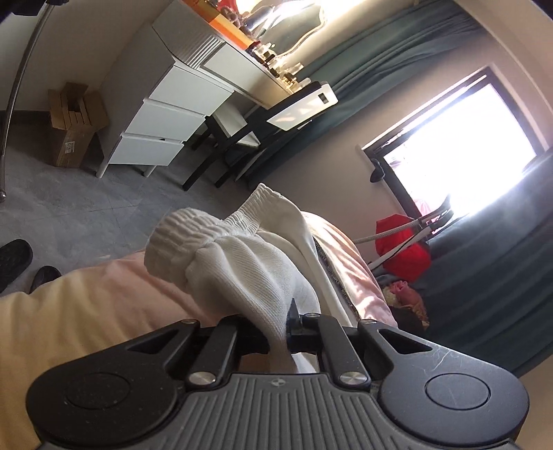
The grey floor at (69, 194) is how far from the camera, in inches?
Approx. 28.8 in.
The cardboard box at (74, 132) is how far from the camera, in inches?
Approx. 25.9 in.
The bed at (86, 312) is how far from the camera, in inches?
Approx. 6.3 in.
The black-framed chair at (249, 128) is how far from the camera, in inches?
Approx. 44.7 in.
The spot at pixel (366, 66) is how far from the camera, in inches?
Approx. 55.9 in.
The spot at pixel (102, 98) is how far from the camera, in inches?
Approx. 31.1 in.
